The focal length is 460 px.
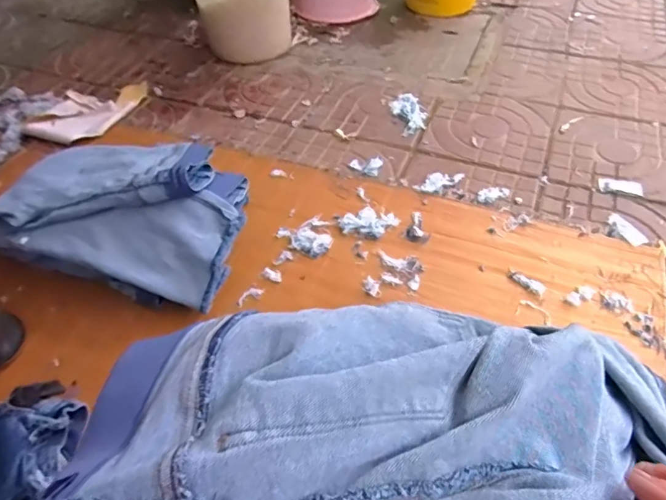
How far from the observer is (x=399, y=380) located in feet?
0.849

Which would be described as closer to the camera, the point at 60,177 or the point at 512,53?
the point at 60,177

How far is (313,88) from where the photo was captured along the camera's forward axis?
1.425 meters

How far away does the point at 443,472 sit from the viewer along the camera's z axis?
0.246 metres

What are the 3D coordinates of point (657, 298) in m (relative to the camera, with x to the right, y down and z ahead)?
(0.586, 0.088, 0.786)

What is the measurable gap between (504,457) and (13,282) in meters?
1.115

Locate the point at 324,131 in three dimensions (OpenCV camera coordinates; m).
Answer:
(-0.018, -0.325, 1.263)

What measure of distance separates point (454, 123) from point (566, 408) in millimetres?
1064

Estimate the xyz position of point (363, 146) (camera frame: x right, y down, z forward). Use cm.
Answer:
(8.2, -26.6, 118.3)

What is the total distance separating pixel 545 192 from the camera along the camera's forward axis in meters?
1.003

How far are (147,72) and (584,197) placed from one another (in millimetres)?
1457

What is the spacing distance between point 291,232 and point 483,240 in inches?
15.78

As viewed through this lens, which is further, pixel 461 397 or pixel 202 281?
pixel 202 281

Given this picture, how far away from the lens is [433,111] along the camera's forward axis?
1.272m

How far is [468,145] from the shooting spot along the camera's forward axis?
45.29 inches

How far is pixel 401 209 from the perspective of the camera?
39.16 inches

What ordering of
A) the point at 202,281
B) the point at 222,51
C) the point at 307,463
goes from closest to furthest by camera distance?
the point at 307,463, the point at 202,281, the point at 222,51

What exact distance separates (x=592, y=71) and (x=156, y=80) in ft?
4.641

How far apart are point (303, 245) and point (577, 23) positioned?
1402mm

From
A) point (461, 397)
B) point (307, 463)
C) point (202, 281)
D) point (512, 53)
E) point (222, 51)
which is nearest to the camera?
point (307, 463)

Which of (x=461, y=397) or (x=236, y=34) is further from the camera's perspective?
(x=236, y=34)

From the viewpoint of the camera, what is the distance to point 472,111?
1263 mm

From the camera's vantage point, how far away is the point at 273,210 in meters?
1.039
